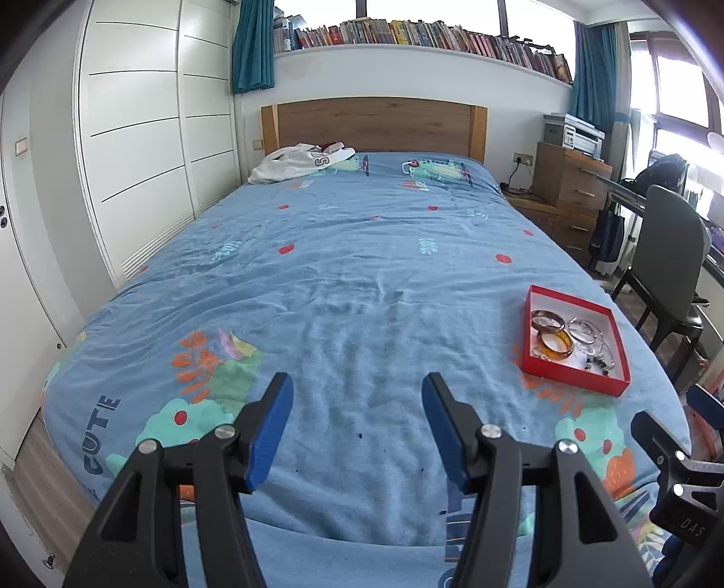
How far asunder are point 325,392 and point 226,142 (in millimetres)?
2018

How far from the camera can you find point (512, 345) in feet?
1.287

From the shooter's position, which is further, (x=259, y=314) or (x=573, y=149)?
(x=573, y=149)

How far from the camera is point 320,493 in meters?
0.242

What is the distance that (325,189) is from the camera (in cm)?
113.0

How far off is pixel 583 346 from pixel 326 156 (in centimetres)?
147.2

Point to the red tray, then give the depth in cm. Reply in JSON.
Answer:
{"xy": [575, 380], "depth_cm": 31.3}

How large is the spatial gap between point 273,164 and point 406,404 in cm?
155.2

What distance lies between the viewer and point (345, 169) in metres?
1.384

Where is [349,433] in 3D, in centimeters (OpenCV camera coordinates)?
(-1.1, 15.2, 30.3)

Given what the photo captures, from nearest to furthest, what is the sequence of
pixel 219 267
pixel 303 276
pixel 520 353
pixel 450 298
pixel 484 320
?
1. pixel 520 353
2. pixel 484 320
3. pixel 450 298
4. pixel 303 276
5. pixel 219 267

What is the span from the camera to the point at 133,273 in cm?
95.8

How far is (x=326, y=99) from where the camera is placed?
1495 millimetres

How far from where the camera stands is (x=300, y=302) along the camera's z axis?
489 millimetres

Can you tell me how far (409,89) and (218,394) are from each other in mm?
1987

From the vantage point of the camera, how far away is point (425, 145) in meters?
1.613

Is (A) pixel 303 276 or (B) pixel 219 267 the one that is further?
(B) pixel 219 267

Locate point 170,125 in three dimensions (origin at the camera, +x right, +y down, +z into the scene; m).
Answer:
(-0.997, -0.955, 0.989)
